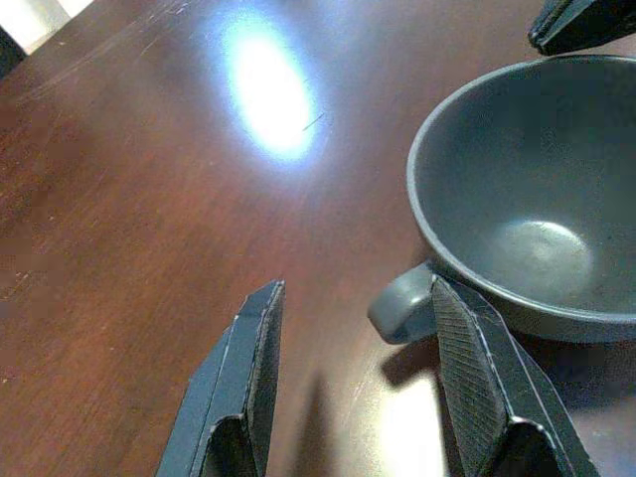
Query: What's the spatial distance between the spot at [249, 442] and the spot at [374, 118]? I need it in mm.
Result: Approximately 218 millimeters
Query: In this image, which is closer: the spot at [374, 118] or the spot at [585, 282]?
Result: The spot at [585, 282]
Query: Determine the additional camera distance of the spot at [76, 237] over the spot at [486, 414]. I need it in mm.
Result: Approximately 185 millimeters
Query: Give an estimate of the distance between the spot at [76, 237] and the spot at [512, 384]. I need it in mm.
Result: Approximately 266 millimeters
